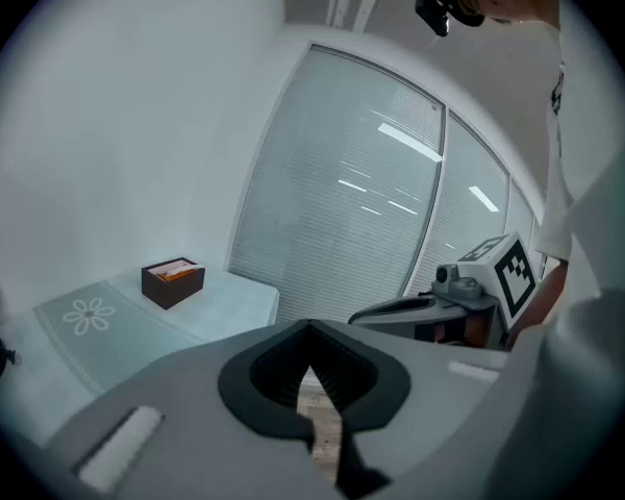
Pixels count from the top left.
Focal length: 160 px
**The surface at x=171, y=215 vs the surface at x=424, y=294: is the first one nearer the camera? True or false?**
False

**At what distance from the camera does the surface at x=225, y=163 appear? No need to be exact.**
0.71 m

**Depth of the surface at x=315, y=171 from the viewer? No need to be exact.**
0.79 m

